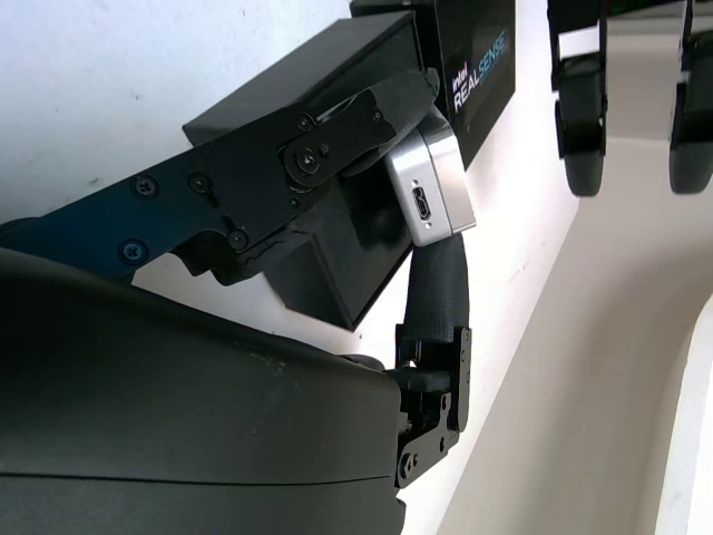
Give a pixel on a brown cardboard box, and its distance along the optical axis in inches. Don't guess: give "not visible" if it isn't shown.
not visible

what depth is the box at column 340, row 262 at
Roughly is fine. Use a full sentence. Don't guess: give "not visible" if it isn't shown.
The image puts the box at column 340, row 262 at a depth of 6 inches.

